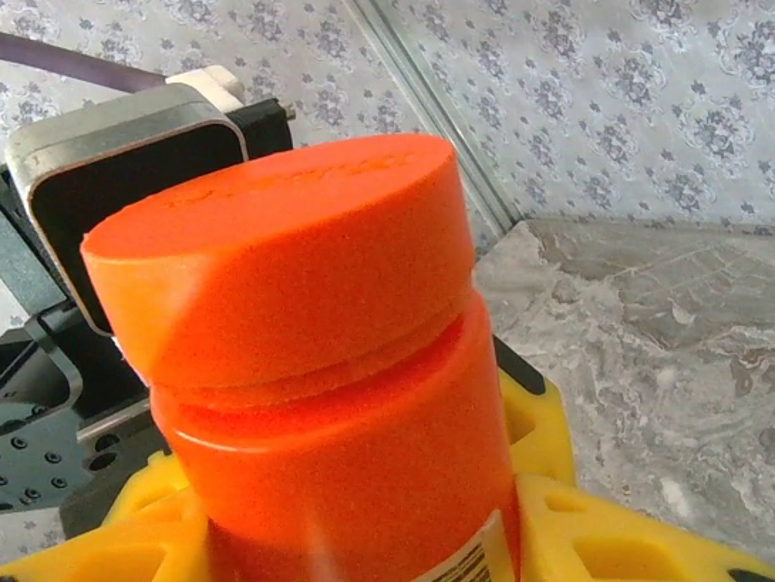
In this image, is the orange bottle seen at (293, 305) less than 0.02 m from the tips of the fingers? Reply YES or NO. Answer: NO
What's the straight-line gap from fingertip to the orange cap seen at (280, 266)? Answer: It's 0.056 m.
